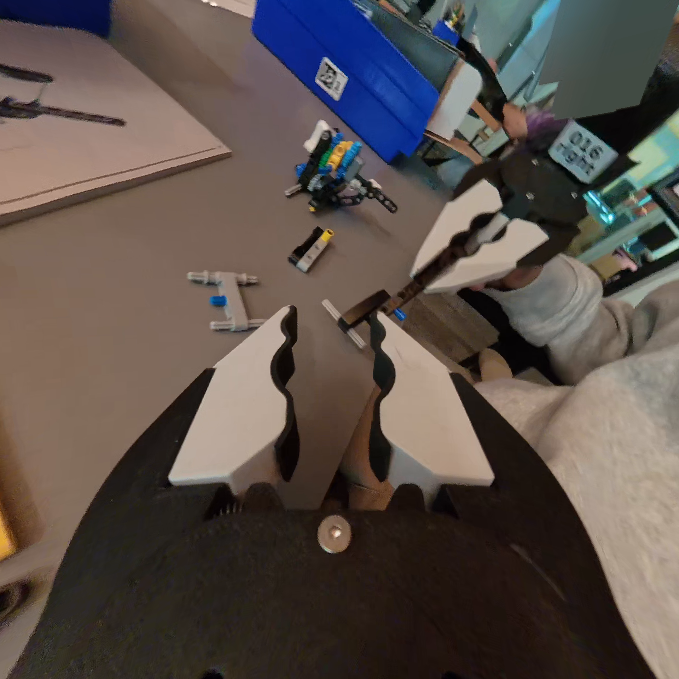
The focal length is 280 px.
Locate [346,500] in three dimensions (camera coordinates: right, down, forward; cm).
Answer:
(0.4, 8.8, 15.6)

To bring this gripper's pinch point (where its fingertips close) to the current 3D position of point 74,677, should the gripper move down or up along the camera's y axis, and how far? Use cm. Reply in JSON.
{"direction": "down", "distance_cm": 5.8}

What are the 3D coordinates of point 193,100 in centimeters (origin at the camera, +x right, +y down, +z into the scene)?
(-12.7, -20.8, 24.9)

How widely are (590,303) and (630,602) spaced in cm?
27.0

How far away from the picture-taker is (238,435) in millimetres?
72

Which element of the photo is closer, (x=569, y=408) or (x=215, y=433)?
(x=215, y=433)

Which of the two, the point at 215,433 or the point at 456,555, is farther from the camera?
the point at 215,433

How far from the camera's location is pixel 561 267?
0.295m

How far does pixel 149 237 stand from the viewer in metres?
0.160

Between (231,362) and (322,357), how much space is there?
92 millimetres

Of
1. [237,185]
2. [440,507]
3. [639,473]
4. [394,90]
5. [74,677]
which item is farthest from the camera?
[394,90]

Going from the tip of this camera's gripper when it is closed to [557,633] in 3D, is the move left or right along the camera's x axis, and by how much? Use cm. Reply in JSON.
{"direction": "right", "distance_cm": 3.1}

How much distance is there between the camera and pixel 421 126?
1.278ft

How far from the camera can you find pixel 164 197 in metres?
0.180

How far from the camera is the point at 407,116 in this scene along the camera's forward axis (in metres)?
0.390

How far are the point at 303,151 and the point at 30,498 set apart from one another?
34.3 cm

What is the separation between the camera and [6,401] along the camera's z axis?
0.326 feet

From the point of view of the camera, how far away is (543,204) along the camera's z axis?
0.209m

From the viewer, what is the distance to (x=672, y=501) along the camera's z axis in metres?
0.145

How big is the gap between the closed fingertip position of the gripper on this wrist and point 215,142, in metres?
0.192

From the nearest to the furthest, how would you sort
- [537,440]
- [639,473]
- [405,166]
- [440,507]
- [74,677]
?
1. [74,677]
2. [440,507]
3. [639,473]
4. [537,440]
5. [405,166]

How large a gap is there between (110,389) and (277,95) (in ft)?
1.302

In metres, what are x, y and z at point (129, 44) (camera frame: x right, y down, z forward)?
(-0.175, -0.247, 0.238)

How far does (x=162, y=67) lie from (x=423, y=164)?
459mm

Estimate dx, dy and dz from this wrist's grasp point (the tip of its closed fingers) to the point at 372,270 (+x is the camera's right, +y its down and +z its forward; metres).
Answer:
(0.031, -0.051, 0.117)

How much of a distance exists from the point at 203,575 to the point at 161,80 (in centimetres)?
34.3
